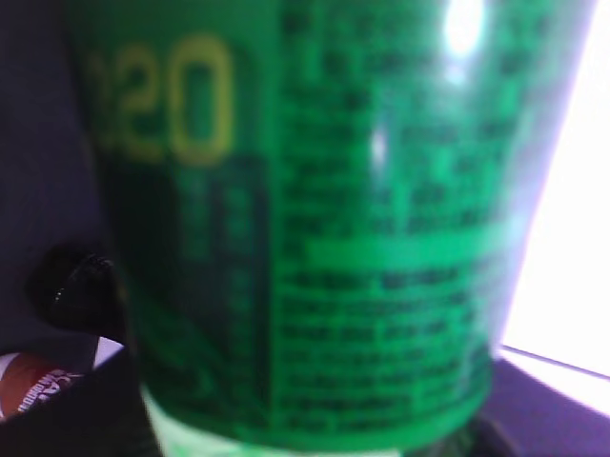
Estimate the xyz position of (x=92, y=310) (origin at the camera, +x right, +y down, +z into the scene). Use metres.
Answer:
(-0.152, 0.071, 0.335)

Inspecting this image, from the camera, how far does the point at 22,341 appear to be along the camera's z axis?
32.9 centimetres

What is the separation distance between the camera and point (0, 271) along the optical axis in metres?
0.298

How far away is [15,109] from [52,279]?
4.84 inches

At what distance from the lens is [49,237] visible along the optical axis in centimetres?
32.7

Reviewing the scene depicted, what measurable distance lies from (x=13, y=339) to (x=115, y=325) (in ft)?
0.217

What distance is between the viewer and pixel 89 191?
0.351 m

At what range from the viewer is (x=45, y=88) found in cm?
29.4

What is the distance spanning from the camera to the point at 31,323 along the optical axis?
0.333 m

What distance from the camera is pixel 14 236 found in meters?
0.301

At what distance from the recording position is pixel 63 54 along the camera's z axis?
0.985ft

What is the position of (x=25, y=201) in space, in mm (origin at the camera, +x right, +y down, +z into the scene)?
(-180, -6, 301)

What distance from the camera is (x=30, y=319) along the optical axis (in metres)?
0.331

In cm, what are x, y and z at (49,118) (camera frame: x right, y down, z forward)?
(-16.5, -5.9, 30.2)
